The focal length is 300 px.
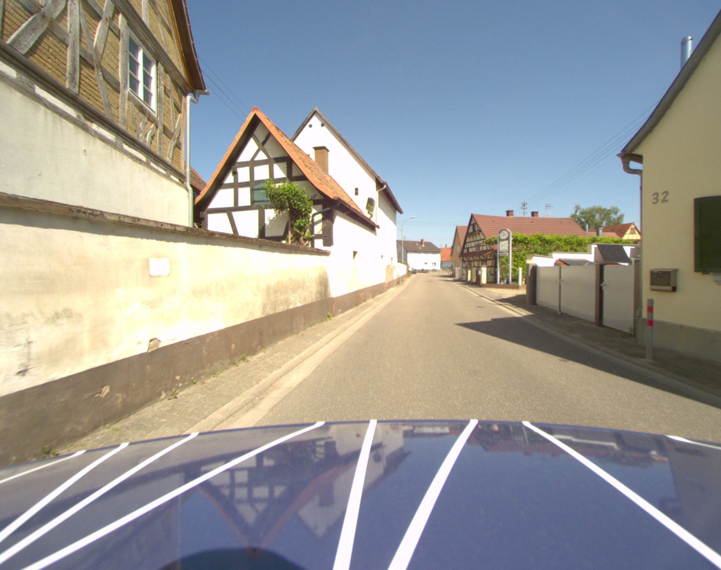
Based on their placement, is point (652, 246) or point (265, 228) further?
point (265, 228)

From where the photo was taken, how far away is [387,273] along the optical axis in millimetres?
18715

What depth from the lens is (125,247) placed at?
299cm

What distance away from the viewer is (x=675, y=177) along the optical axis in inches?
190

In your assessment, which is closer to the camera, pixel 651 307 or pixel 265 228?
pixel 651 307

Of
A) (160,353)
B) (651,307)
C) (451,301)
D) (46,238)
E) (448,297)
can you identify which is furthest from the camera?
(448,297)

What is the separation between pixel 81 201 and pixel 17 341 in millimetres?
3244

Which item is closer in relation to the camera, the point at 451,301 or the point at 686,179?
the point at 686,179

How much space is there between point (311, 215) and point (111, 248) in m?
6.17

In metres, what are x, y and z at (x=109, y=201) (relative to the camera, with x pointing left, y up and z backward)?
(4.12, 1.38, -5.05)

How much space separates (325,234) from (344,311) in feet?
8.53

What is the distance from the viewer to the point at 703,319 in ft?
15.0

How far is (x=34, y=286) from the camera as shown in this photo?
2.34 m

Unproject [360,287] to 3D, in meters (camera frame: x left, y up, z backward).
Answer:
(-0.01, -0.08, -11.49)

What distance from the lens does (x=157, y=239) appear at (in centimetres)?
323

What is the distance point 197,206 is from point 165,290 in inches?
285

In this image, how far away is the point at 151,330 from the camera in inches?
128

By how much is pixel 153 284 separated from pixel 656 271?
311 inches

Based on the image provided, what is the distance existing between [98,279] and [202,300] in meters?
1.26

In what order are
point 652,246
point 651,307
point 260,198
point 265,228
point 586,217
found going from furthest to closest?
point 586,217 > point 265,228 > point 260,198 > point 652,246 > point 651,307

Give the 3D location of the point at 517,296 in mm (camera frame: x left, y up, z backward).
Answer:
(-7369, -532, -13612)

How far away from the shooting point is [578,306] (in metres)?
8.31

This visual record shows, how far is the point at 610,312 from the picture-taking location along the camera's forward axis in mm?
6859
